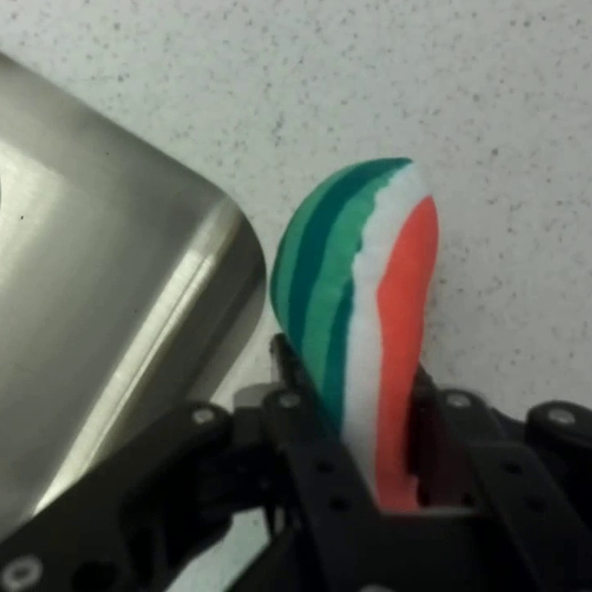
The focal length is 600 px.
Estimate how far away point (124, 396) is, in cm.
36.3
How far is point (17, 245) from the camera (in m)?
0.367
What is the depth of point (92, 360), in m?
0.375
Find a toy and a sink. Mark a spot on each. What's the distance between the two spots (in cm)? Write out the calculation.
Toy: pixel (354, 289), depth ≈ 13.7 cm
Sink: pixel (90, 271), depth ≈ 36.8 cm
Gap across the image ≈ 11.3 cm
Depth gap = 36.8 - 13.7 = 23.1 cm
Total distance = √(gap across the image² + depth gap²) = √(11.3² + 23.1²) = 25.7 cm
